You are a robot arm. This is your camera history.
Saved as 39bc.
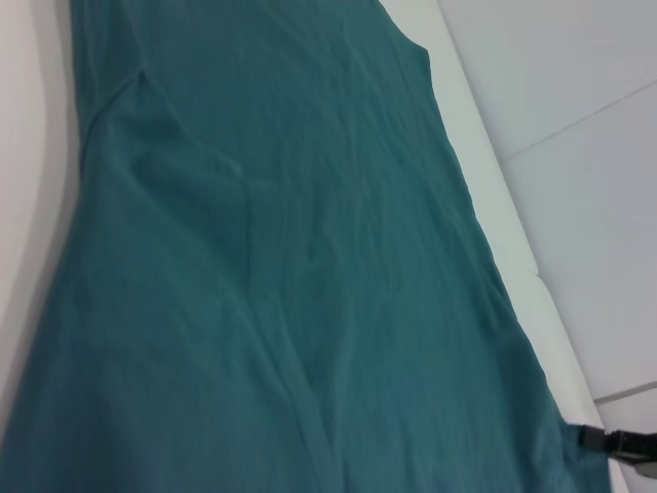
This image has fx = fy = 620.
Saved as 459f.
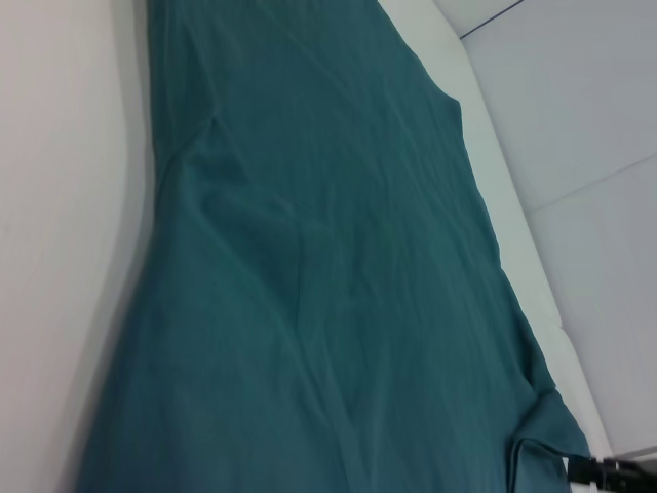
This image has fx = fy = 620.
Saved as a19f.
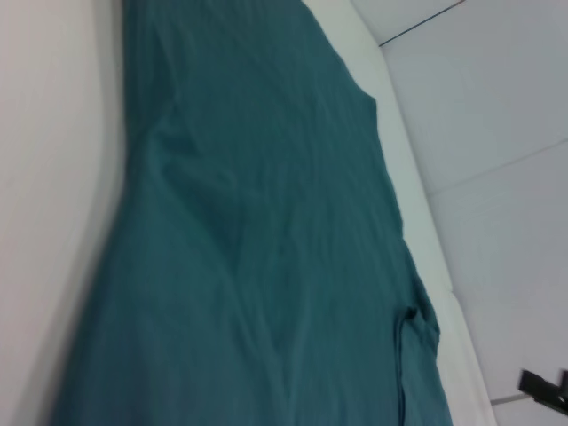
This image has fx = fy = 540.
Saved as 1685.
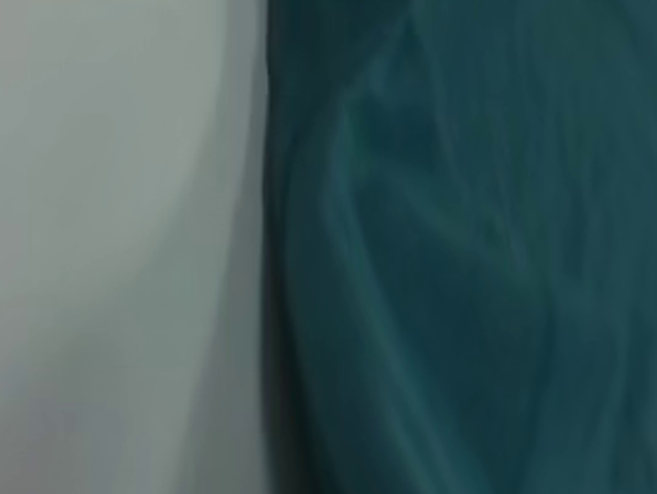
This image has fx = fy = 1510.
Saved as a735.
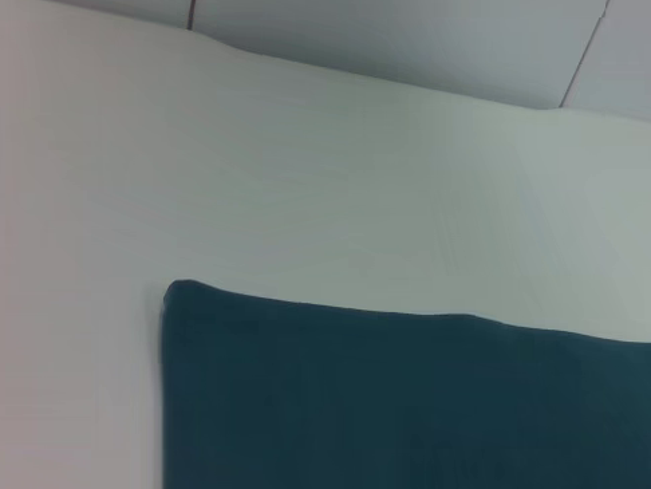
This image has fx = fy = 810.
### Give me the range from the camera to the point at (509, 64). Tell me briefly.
Roughly 818 mm from the viewpoint.

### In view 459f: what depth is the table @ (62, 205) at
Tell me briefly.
219 mm, roughly.

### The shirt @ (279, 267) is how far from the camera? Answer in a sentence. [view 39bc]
It's roughly 313 mm from the lens.

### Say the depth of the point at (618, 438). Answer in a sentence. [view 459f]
It's roughly 794 mm from the lens.

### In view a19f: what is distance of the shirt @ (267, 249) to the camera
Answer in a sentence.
I'd estimate 367 mm.

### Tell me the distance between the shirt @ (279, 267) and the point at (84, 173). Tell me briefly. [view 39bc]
roughly 110 mm

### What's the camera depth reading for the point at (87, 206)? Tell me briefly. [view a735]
485 mm or so.

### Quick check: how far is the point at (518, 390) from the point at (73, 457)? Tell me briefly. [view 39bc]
approx 413 mm

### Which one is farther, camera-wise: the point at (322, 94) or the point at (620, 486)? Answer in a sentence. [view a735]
That would be the point at (322, 94).

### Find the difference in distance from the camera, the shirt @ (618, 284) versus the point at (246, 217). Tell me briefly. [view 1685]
About 148 mm further away.

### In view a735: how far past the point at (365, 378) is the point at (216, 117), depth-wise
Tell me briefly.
Something like 210 mm.

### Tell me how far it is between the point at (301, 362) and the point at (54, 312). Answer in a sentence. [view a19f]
My estimate is 185 mm.

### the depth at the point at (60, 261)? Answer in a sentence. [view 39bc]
The point at (60, 261) sits about 214 mm away.

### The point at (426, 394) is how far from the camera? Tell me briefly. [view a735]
Approximately 418 mm.

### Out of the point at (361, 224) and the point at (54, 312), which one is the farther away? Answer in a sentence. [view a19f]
The point at (361, 224) is farther.

